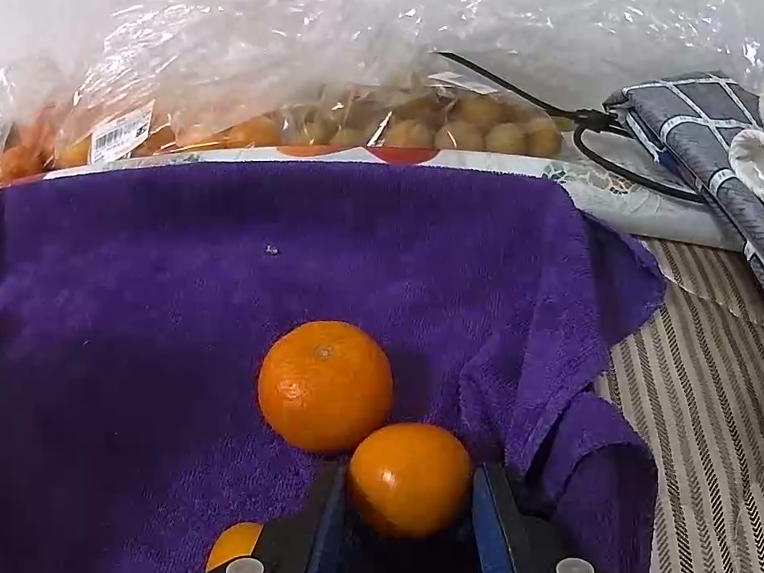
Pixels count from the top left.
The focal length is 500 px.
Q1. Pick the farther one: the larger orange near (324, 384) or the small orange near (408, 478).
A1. larger orange

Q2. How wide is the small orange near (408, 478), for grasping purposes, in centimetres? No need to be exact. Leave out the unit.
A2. 3

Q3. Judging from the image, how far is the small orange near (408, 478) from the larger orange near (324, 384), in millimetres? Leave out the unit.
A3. 38

